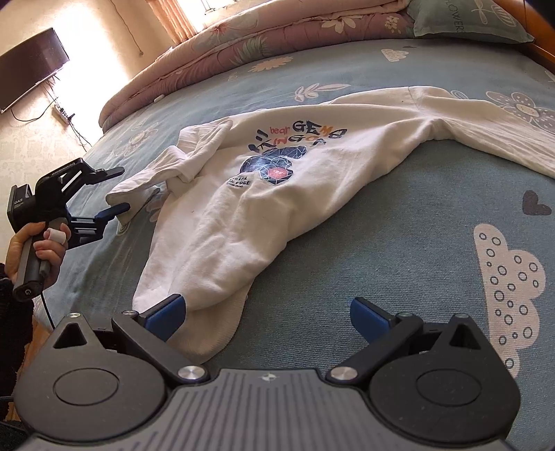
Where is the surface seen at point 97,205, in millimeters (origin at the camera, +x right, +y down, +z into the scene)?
(-384, -75, 486)

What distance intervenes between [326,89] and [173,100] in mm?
671

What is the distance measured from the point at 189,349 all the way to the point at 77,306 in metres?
0.261

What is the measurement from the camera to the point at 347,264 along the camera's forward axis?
0.665 feet

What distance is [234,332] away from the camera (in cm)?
20.1

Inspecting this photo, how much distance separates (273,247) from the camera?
0.212 meters

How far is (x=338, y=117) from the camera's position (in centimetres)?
32.0

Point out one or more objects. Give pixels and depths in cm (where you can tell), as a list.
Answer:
- bunched sleeve cuff (131,195): 34.2 cm
- green pillow (461,21)
- dark TV (31,66)
- blue-green flowered bed sheet (399,243): 19.5 cm
- folded pink floral quilt (278,31): 71.2 cm
- white sweatshirt (278,195): 21.8 cm

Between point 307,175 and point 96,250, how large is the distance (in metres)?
0.366

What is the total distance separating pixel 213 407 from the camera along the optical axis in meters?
0.045

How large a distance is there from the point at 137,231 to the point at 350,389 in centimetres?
37.1

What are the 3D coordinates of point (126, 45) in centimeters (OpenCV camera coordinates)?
(-141.2, -190.7, 172.3)

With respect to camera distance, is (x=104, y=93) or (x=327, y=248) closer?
(x=327, y=248)

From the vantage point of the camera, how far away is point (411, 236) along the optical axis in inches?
7.64

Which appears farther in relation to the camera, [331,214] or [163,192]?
[163,192]

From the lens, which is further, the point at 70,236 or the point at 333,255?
the point at 70,236

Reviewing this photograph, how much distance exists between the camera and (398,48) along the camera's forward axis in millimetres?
493

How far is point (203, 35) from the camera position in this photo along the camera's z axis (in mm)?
780
